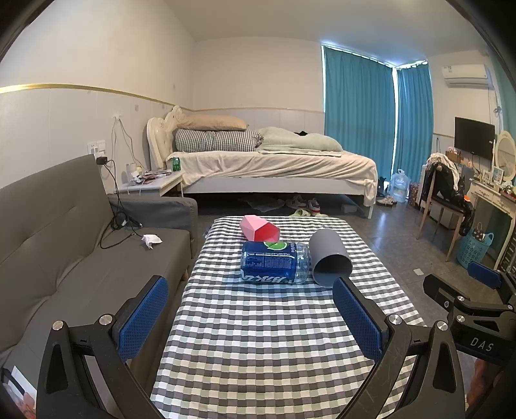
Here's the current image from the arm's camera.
- What's the distance from my viewpoint to the blue plastic bottle @ x=282, y=262?
- 30.4 cm
- How wide does the blue plastic bottle @ x=282, y=262 measure?
- 6.7 cm
- depth from camera for the grey plastic cup
- 35.9 cm
